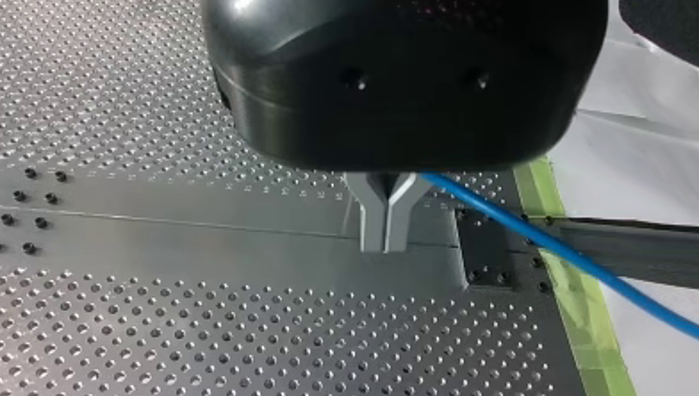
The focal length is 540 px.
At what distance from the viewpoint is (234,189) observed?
58.1cm

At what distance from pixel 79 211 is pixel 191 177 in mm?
114

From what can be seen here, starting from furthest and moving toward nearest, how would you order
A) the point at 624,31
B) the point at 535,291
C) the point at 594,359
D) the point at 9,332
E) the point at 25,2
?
the point at 624,31 > the point at 25,2 > the point at 535,291 > the point at 594,359 > the point at 9,332

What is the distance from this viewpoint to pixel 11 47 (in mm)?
672

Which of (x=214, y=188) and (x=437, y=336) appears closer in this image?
(x=437, y=336)

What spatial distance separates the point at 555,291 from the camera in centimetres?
55.8

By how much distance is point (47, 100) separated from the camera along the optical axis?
2.042 ft

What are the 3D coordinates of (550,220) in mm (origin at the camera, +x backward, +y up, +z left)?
(-622, -26, -229)

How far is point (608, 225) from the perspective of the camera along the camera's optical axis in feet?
2.086

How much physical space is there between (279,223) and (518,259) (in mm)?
256

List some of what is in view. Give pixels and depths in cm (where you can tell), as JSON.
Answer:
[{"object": "blue cable", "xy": [576, 263]}, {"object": "green tape", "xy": [585, 327], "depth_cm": 53.5}]

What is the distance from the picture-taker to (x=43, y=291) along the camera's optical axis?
471 millimetres

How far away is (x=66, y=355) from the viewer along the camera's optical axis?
1.438 feet

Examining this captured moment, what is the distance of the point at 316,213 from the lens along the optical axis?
0.577 metres

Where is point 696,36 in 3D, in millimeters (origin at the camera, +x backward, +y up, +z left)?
(-931, 274, -589)

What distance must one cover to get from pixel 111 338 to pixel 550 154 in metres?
0.548

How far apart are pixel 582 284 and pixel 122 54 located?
0.612m

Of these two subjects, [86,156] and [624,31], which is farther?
[624,31]
